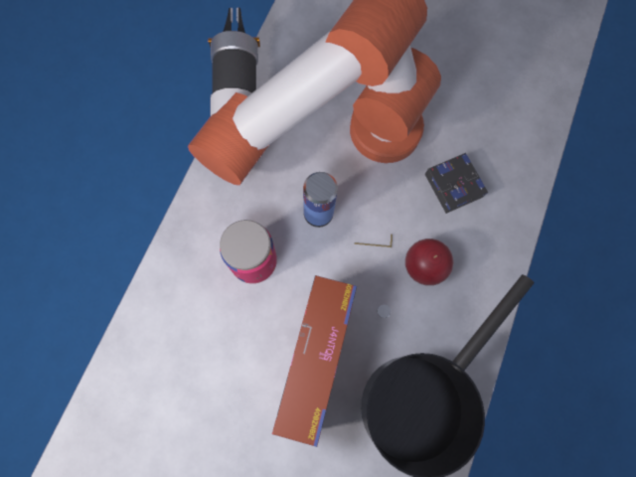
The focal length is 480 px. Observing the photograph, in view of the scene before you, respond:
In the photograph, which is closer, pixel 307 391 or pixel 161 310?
pixel 307 391

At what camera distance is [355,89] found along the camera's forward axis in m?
0.925

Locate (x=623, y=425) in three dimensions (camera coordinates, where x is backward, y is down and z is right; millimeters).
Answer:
(-1530, 594, 970)

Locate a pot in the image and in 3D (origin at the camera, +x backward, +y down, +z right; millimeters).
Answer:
[432, 402], at (-778, 266, 185)

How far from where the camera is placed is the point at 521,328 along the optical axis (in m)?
1.601

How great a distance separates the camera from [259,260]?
71.0cm

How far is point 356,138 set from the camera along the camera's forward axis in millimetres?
864

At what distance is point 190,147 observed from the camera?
76.1cm

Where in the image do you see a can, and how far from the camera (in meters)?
[319,199], 0.725 meters

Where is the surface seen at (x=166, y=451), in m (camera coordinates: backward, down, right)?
(-0.754, 0.334, -0.237)

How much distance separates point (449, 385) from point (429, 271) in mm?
190

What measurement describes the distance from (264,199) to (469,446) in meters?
0.515

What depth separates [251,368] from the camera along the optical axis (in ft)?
2.590

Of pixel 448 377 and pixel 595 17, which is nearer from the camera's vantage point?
pixel 448 377

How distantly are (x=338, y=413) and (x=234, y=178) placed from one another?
414mm

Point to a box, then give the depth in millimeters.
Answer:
[455,183], 850 millimeters

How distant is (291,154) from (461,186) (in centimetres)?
31.0

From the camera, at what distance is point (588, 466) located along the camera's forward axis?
4.911ft

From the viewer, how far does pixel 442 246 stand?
781 millimetres

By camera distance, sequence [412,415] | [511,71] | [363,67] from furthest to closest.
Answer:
1. [511,71]
2. [412,415]
3. [363,67]
